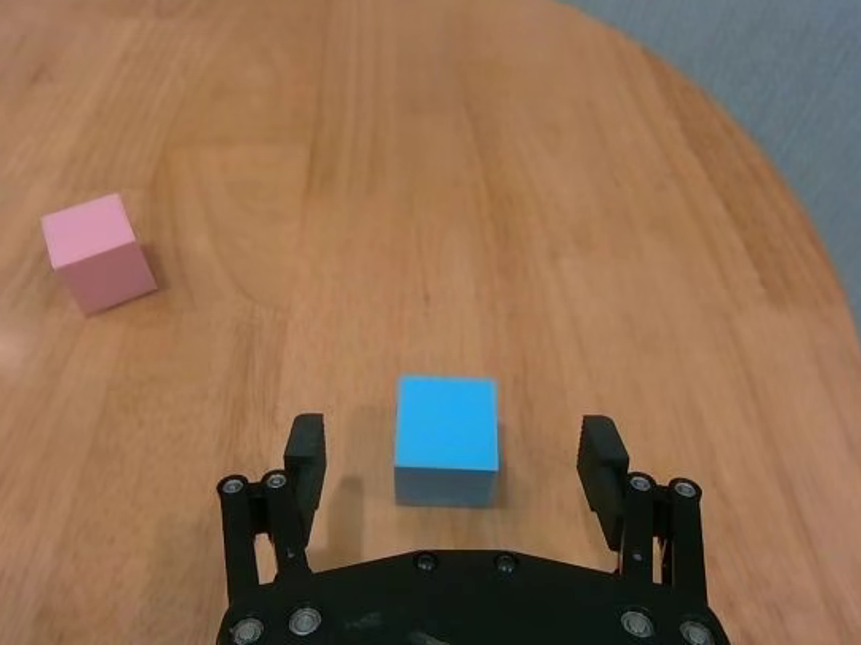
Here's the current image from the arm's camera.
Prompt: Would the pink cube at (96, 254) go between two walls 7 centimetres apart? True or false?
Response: true

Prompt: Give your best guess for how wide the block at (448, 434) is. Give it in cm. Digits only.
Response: 3.0

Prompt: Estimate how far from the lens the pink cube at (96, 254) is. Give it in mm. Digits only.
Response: 232

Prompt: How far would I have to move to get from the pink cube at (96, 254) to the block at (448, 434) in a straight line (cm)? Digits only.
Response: 14.7

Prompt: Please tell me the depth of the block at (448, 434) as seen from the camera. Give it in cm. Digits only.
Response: 18.5

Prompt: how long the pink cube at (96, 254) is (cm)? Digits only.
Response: 4.2

